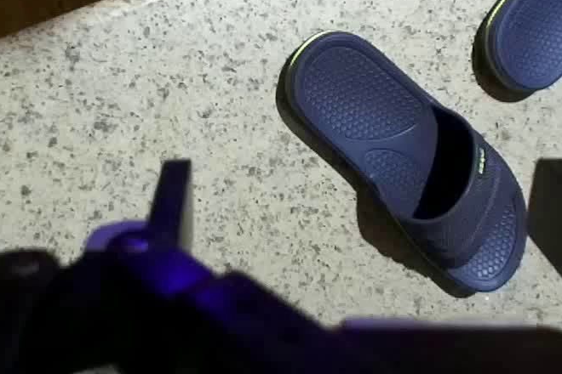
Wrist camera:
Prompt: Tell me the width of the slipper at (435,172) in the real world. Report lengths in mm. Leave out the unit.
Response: 92

